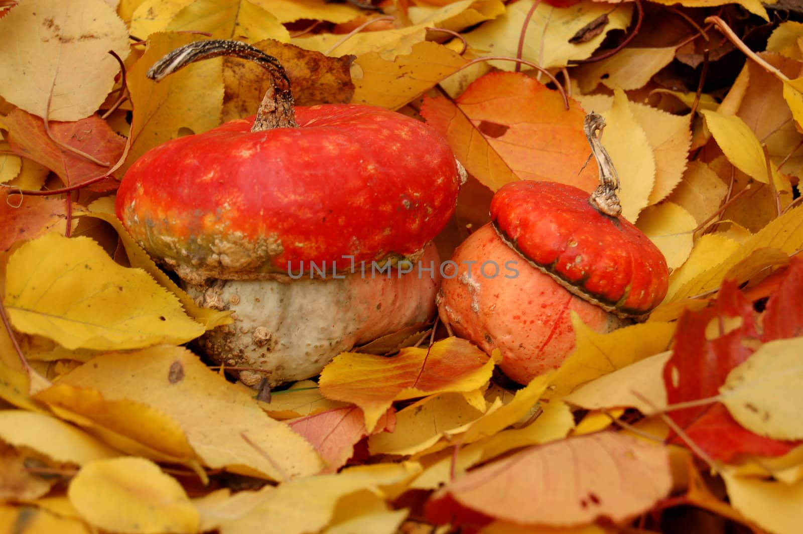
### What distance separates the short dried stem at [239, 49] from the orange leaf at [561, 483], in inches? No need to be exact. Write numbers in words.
Eight inches

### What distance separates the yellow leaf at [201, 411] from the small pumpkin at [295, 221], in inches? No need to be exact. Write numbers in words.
Three inches

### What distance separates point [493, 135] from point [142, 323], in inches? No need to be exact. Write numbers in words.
Seven inches

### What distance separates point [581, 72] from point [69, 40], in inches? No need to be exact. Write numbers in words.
Nine inches

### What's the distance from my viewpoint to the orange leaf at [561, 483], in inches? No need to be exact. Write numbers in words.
Thirteen inches

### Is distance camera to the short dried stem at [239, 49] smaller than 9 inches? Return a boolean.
False

